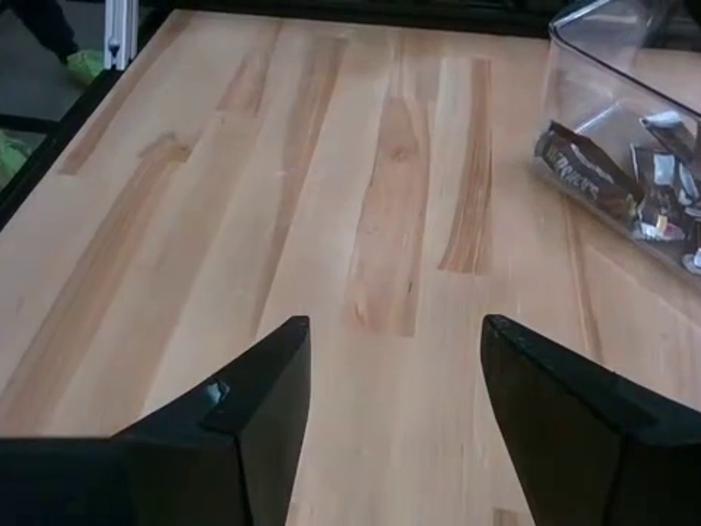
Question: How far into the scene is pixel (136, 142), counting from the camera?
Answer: 36.6 centimeters

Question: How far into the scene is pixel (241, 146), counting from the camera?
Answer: 36.0 centimeters

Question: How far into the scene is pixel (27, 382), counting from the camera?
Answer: 25.5 centimeters

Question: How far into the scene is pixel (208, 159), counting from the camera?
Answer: 35.2 centimeters

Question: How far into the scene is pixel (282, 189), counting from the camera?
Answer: 33.4 centimeters

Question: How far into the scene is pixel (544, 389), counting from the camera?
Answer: 8.2 centimeters

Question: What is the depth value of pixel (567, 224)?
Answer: 31.0 centimeters

